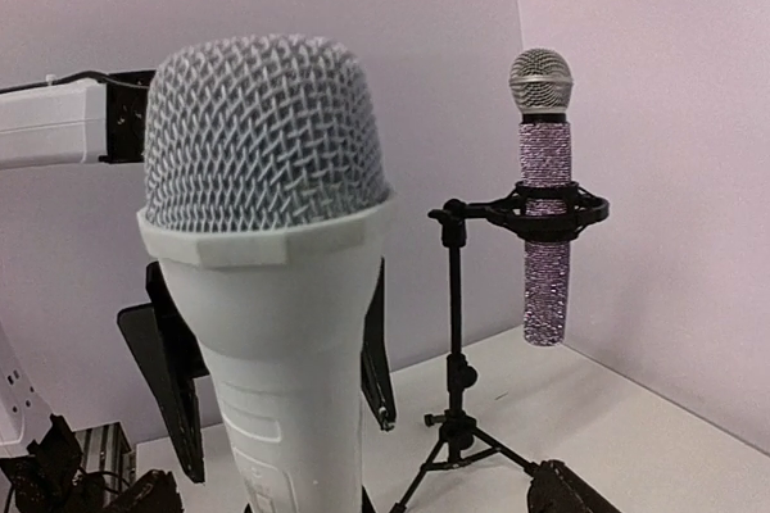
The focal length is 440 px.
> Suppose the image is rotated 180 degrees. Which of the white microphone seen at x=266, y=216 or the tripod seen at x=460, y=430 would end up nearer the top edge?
The tripod.
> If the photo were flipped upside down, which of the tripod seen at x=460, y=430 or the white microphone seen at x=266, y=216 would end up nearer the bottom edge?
The white microphone.
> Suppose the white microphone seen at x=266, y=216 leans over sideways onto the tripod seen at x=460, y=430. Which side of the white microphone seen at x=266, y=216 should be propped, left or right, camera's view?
Right.
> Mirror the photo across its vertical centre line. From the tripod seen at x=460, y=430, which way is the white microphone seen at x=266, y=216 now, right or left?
Right.
